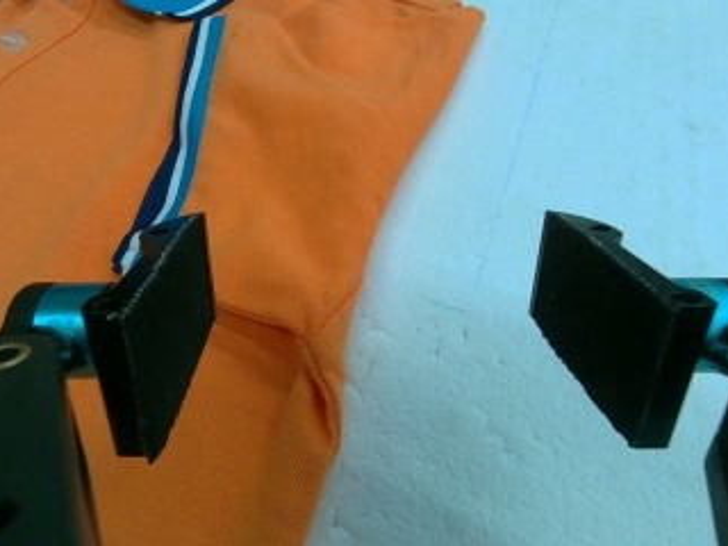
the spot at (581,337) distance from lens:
9.7 cm
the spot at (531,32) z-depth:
23.4 cm
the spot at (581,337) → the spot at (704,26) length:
22.1 cm
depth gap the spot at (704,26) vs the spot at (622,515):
11.0 cm
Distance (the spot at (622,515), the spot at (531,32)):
20.4 cm
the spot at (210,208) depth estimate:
16.4 cm
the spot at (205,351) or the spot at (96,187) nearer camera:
the spot at (205,351)
